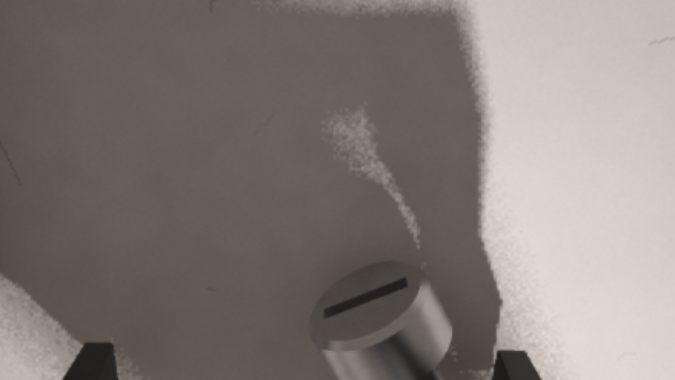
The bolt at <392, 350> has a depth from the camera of 131 millimetres.
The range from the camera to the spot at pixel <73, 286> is 159 millimetres.
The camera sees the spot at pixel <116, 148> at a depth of 144 millimetres.
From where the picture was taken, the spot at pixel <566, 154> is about 146 millimetres away.
